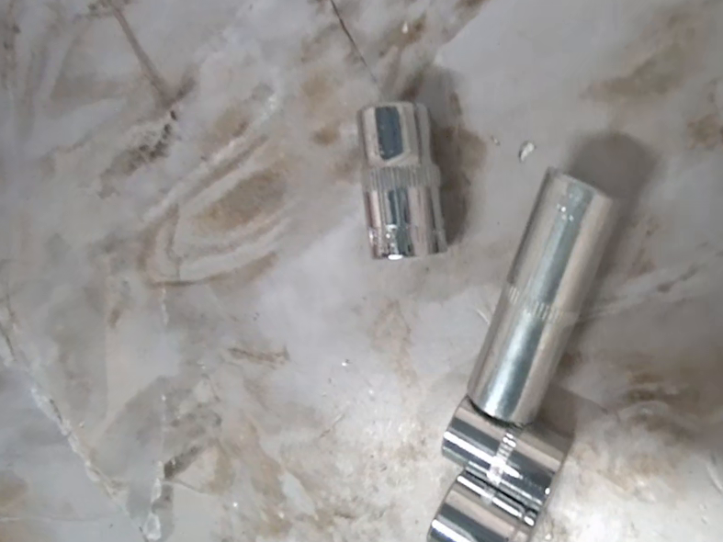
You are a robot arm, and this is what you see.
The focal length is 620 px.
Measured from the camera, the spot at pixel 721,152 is 4 inches away.
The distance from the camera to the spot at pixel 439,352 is 6 inches.
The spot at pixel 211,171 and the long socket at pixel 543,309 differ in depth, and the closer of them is the long socket at pixel 543,309.
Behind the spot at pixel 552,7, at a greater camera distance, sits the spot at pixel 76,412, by 3 inches.
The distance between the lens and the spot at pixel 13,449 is 9 inches.
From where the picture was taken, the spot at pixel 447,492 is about 5 inches away.
